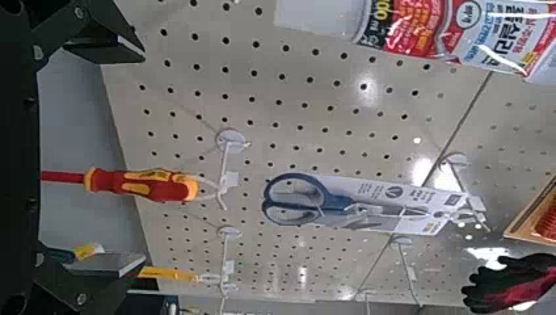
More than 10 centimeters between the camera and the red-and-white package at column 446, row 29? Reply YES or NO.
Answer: YES
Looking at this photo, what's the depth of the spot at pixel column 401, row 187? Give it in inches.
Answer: 10.8 inches from the camera.
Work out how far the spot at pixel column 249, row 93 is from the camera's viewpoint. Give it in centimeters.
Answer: Maybe 30.5 centimeters.
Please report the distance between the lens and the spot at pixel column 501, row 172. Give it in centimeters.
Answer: Looks like 37.7 centimeters.
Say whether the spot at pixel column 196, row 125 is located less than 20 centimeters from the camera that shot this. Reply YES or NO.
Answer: NO
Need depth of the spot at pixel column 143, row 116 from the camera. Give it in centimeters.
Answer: Its depth is about 32.0 centimeters.
